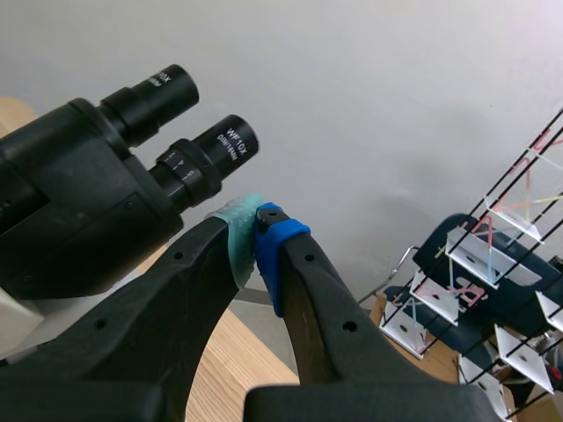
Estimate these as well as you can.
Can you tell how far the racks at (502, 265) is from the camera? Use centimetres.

89.5 centimetres

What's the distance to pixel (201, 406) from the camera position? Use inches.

16.6 inches

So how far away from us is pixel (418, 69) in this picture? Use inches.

39.7 inches

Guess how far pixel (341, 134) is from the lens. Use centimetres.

111.9 centimetres

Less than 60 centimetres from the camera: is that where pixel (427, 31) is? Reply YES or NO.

NO

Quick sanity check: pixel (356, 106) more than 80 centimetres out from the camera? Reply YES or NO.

YES

